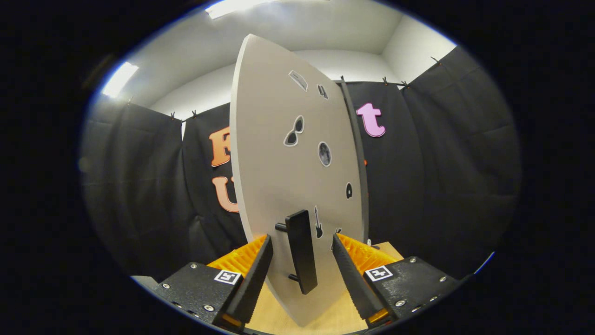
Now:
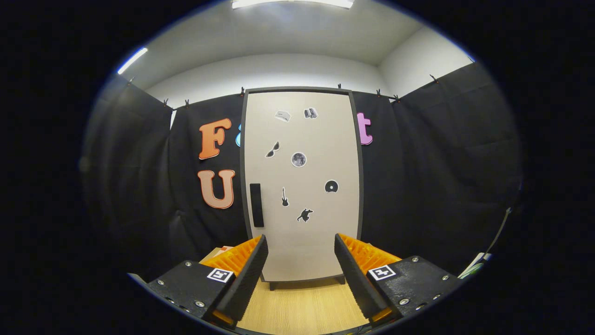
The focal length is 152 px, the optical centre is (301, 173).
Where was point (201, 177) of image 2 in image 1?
[216, 184]
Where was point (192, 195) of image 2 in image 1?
[209, 200]
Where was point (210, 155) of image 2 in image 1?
[221, 161]
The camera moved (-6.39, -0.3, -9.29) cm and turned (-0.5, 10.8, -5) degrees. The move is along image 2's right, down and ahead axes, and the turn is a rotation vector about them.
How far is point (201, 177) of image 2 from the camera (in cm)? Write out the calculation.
In image 1: (216, 184)
Lens distortion: too large to triangulate
Estimated depth ≈ 87.8 cm
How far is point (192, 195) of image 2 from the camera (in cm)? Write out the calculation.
In image 1: (209, 200)
Lens distortion: too large to triangulate
Estimated depth ≈ 86.8 cm
